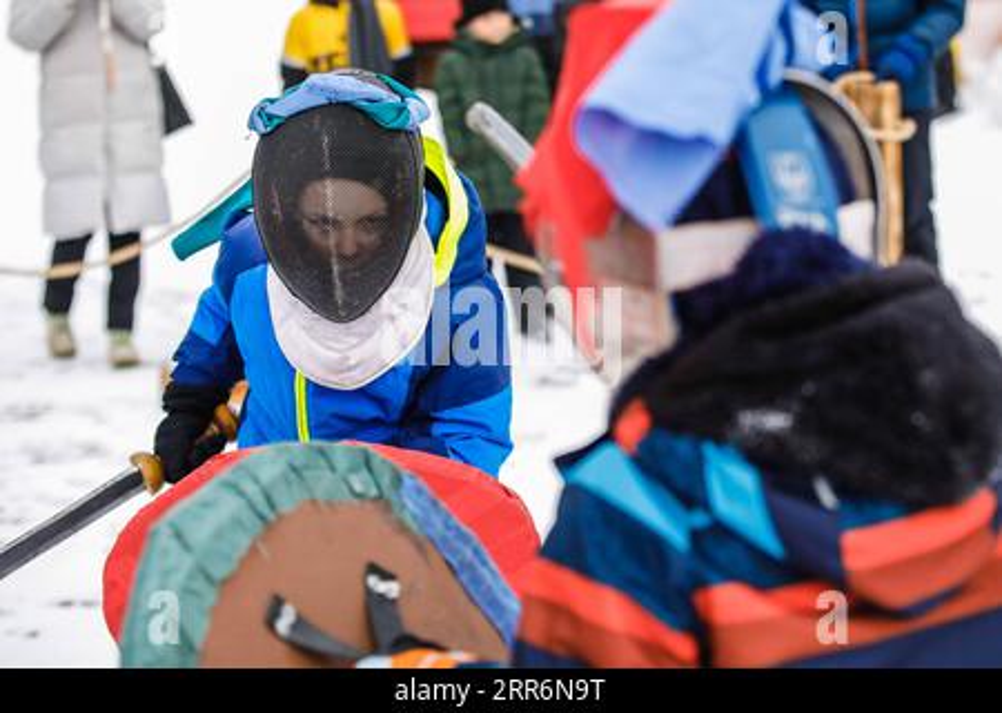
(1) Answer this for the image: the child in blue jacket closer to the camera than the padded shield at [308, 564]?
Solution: no
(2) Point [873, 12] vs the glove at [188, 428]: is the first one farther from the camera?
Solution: yes
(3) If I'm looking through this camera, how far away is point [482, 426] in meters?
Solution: roughly 4.03m
